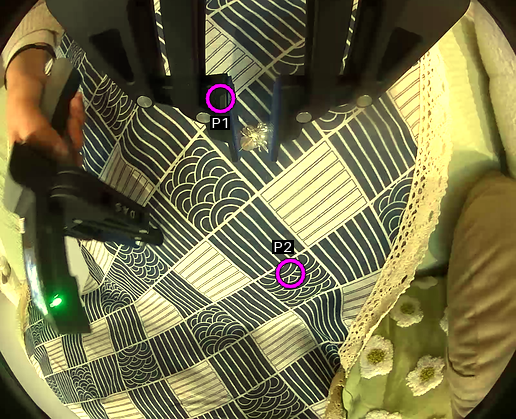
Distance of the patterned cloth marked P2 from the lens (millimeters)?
roughly 208 mm
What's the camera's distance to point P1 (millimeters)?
roughly 68 mm
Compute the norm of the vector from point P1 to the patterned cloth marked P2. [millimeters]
roughly 189 mm
